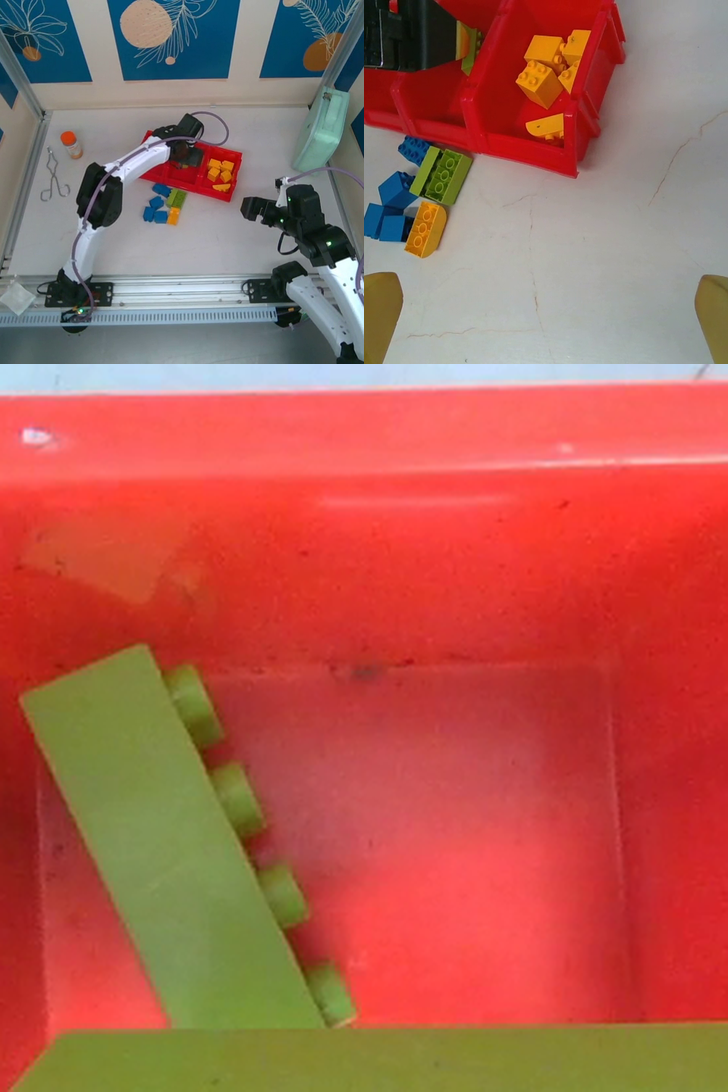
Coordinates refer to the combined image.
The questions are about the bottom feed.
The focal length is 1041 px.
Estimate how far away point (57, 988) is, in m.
0.170
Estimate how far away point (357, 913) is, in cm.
17.4
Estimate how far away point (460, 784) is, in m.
0.176
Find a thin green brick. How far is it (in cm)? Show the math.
Pixel: (170, 848)
Endpoints: (109, 893), (262, 822)
Apparent size = sqrt((262 - 109)^2 + (893 - 822)^2) = 169 px
Physical size: about 2.3 cm
Distance = focal length * physical size / apparent size = 1041 * 2.3 / 169 = 14.2 cm
